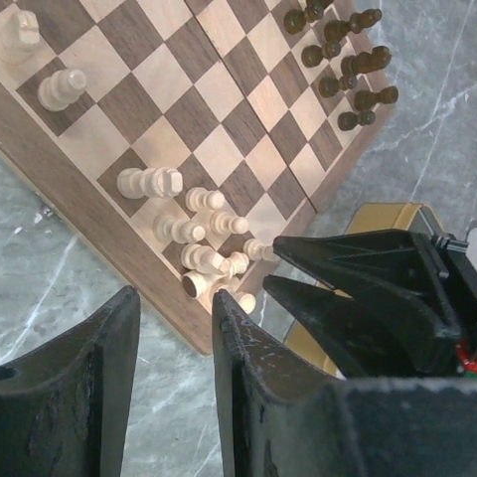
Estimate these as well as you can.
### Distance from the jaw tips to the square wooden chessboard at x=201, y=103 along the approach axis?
~16.2 centimeters.

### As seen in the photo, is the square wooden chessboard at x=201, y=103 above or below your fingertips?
Above.

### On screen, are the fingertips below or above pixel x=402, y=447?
Above.

